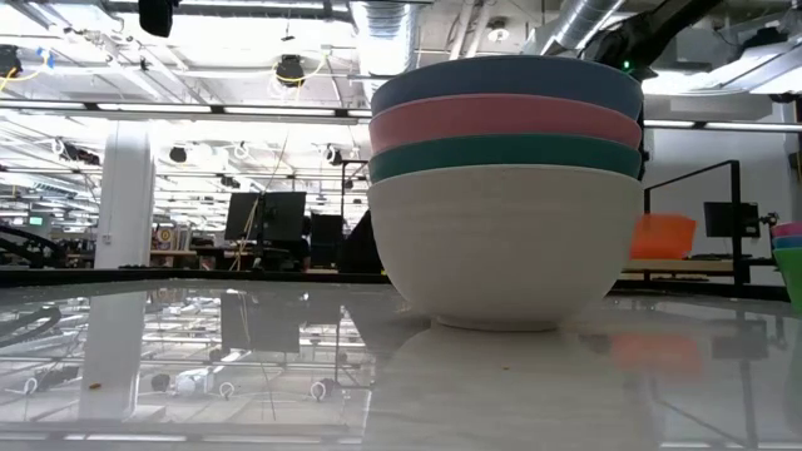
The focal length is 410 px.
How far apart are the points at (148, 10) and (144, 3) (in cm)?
0.7
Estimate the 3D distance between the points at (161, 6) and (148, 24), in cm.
2.3
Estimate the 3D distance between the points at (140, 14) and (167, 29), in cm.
2.6
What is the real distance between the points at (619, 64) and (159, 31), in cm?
61.6
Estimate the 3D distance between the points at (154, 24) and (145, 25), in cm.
1.0
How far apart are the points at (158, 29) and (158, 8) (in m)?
0.021
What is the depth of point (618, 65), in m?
0.622
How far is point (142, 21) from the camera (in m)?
0.424
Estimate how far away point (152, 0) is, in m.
0.411
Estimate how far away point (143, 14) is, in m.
0.419
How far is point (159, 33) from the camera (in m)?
0.432
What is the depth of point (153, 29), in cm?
42.6
